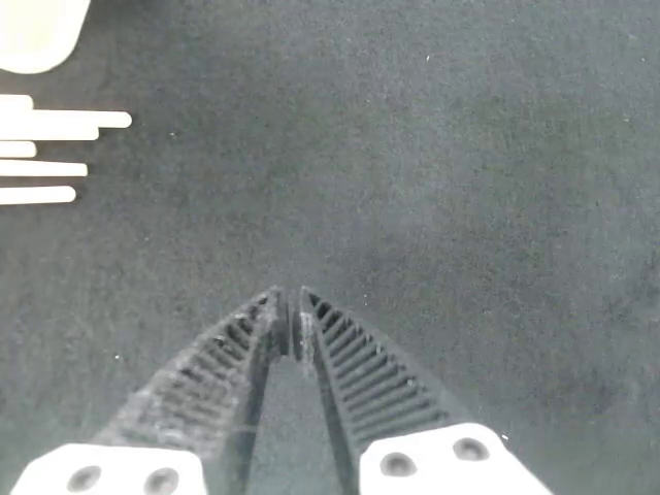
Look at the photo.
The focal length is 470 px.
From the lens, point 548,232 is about 20.5 cm away.
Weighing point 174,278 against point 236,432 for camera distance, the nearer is point 236,432.
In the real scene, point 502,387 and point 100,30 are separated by 21.7 cm, point to point.
